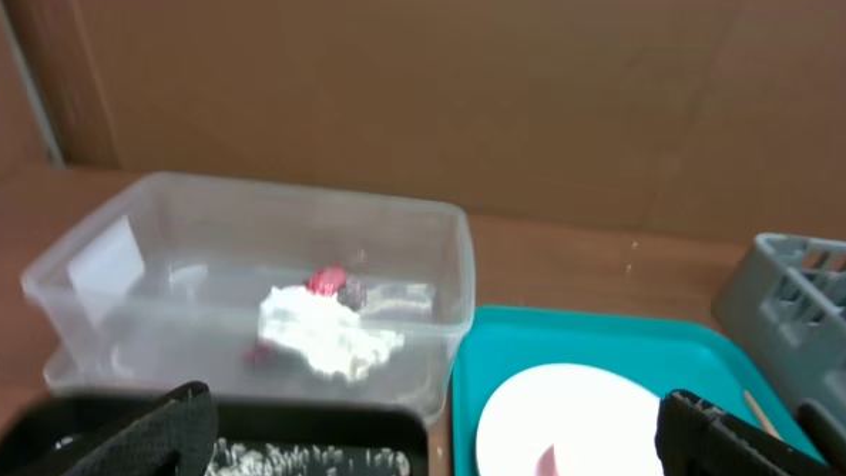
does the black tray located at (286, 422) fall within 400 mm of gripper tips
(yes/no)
Yes.
